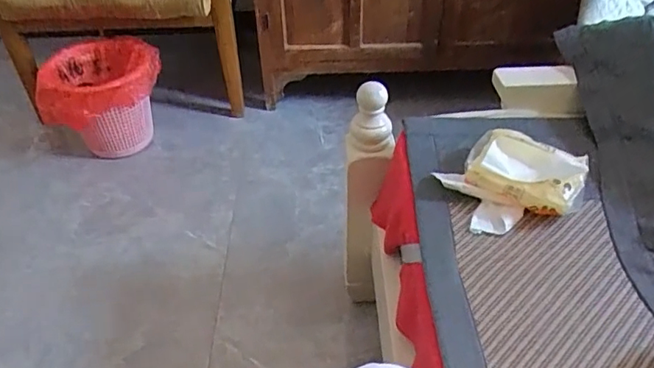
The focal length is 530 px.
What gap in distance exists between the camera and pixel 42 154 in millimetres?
1486

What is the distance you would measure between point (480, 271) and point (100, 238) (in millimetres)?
952

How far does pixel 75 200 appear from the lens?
1311mm

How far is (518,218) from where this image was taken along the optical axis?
0.615 metres

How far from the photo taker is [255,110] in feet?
5.343

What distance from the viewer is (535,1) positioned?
4.876 feet

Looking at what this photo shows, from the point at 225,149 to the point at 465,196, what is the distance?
922 mm

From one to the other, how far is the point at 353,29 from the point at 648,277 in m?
1.119

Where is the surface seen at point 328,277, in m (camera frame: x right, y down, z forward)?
(0.002, 0.196, 1.110)

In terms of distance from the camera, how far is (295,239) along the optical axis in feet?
3.971

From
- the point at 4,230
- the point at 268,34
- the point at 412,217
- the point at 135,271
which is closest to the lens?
the point at 412,217

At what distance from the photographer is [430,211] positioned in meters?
0.622

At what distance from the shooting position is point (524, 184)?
1.993 ft

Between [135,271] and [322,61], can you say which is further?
[322,61]

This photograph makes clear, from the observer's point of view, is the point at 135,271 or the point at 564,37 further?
the point at 135,271

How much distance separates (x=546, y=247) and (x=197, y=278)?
731mm

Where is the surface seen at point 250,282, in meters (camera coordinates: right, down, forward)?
(-0.160, 0.208, 1.121)

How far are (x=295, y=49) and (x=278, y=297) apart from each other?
2.495 feet

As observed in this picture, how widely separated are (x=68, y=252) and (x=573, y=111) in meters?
1.024

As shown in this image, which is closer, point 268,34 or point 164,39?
point 268,34

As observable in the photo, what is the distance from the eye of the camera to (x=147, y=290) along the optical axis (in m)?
1.069

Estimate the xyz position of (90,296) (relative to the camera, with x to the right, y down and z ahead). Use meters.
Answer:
(-0.479, 0.228, 1.083)

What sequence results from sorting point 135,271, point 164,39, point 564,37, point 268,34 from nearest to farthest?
point 564,37, point 135,271, point 268,34, point 164,39
